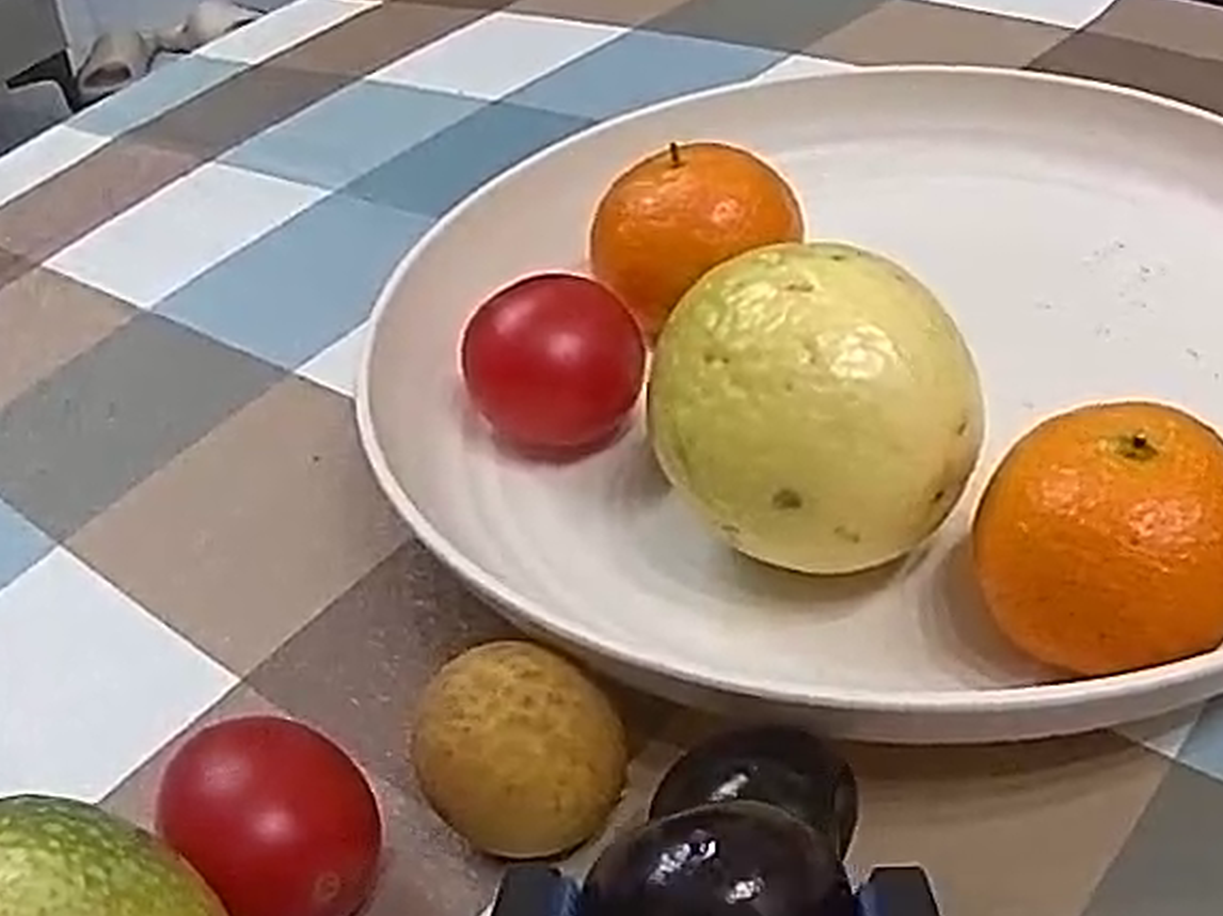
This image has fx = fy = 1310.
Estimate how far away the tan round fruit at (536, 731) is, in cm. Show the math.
Real size ≈ 2.6 cm
Edge pixels: (448, 821), (589, 679)
Size in pixels = √((589 - 448)² + (821 - 679)²) = 200 px
Distance from the camera = focal length · real size / size in pixels = 1310 · 2.6 / 200 = 17.0 cm
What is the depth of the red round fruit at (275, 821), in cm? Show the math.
Real size ≈ 3.1 cm
Edge pixels: (198, 732), (355, 913)
Size in pixels = √((355 - 198)² + (913 - 732)²) = 240 px
Distance from the camera = focal length · real size / size in pixels = 1310 · 3.1 / 240 = 16.9 cm
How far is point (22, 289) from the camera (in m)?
0.33
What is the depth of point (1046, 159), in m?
0.29
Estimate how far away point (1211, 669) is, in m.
0.15
